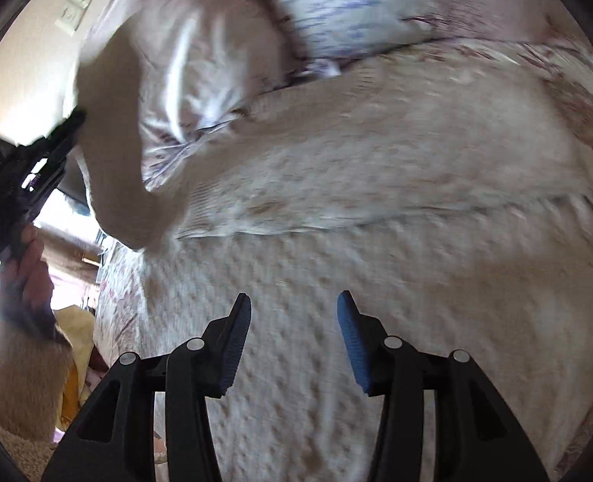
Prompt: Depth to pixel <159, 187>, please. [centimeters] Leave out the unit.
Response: 37.2

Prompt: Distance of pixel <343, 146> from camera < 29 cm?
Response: yes

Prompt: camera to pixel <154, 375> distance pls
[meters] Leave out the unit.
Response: 0.063

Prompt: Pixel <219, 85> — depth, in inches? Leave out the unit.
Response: 9.6

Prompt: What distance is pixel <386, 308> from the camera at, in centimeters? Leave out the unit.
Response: 12.0

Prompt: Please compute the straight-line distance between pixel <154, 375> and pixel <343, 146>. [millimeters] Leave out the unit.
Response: 187

